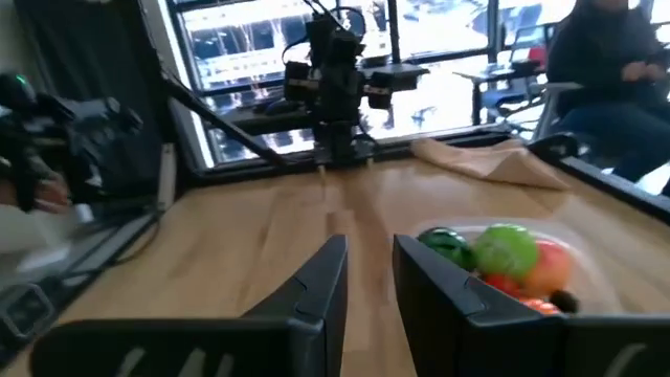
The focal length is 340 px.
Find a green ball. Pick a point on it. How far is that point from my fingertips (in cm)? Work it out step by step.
Where the fingertips would meet: at (373, 248), depth ≈ 10.9 cm
Green ball: at (506, 250), depth ≈ 29.2 cm
Forward = object depth - fingertip depth = 29.2 - 10.9 = 18.3 cm
Right of the fingertips ≈ 13.3 cm
Down from the fingertips ≈ 3.3 cm
Total distance = sqrt(forward^2 + right^2 + down^2) = sqrt(18.3^2 + 13.3^2 + 3.3^2) = 22.9 cm
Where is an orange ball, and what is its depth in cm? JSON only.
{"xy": [548, 278], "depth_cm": 30.2}
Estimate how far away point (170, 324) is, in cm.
3.5
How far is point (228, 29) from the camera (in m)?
3.114
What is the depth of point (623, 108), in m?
1.546
